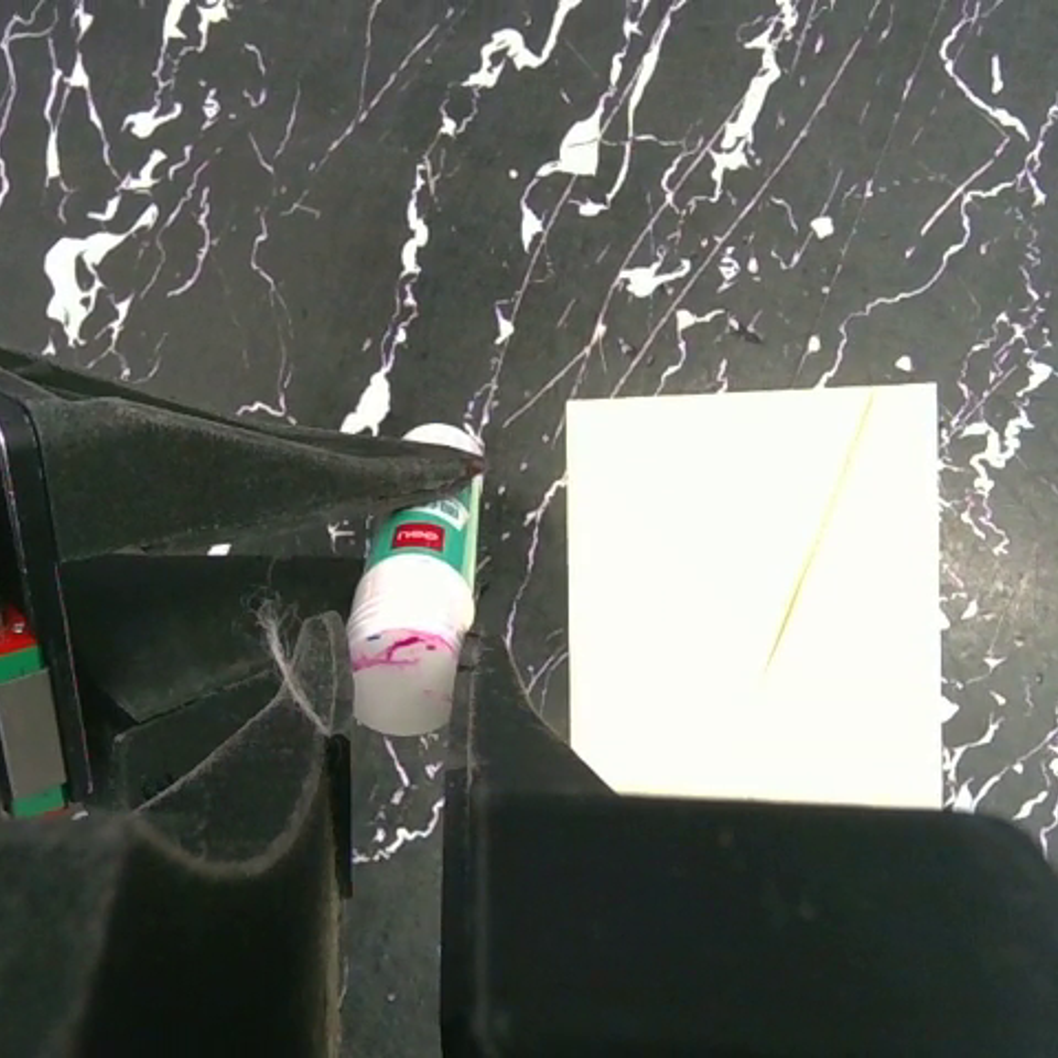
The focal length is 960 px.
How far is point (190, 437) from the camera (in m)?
0.135
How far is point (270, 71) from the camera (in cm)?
33.4
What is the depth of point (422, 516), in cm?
16.9
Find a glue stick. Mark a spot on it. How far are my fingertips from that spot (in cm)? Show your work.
Where the fingertips would meet: pixel (418, 652), depth ≈ 14.9 cm
Glue stick: pixel (411, 607), depth ≈ 14.1 cm
Forward = object depth - fingertip depth = 14.1 - 14.9 = -0.8 cm
Right of the fingertips ≈ -0.1 cm
Down from the fingertips ≈ -0.8 cm
Straight-line distance = √(forward² + right² + down²) = √((-0.8)² + (-0.1)² + (-0.8)²) = 1.1 cm
